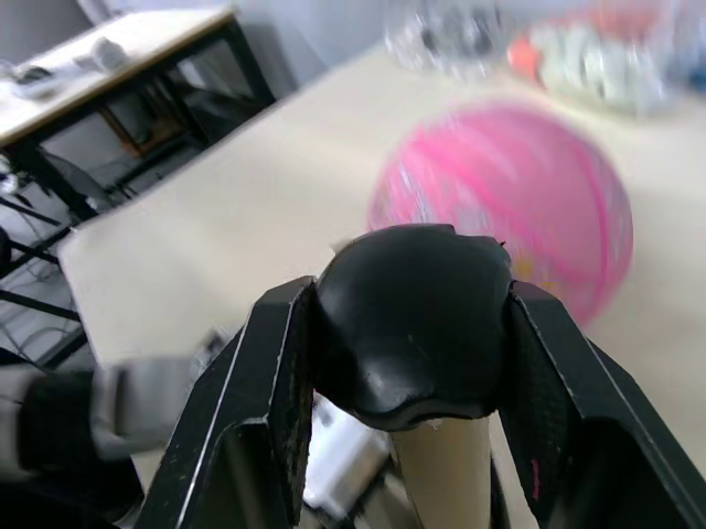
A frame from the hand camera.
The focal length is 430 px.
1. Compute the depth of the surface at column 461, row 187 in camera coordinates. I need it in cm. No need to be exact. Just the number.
26
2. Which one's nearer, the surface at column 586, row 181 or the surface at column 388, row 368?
surface at column 388, row 368
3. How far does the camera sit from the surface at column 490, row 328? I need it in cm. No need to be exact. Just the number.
8
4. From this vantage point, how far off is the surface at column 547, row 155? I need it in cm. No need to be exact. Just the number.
25
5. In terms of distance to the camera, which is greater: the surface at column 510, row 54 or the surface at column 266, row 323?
surface at column 510, row 54
